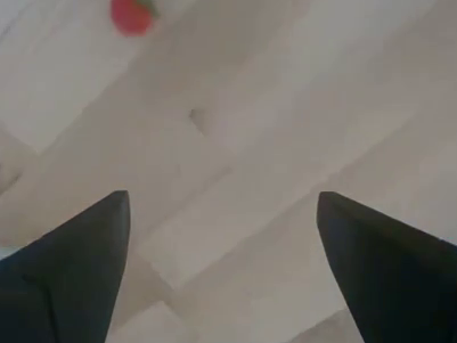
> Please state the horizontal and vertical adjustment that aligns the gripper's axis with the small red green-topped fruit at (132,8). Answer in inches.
1.5 left, then 2.2 up
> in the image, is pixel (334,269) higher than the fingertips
no
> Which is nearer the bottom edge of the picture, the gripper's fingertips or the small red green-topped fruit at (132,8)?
the gripper's fingertips
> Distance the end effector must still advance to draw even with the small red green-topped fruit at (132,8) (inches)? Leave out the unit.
5.4
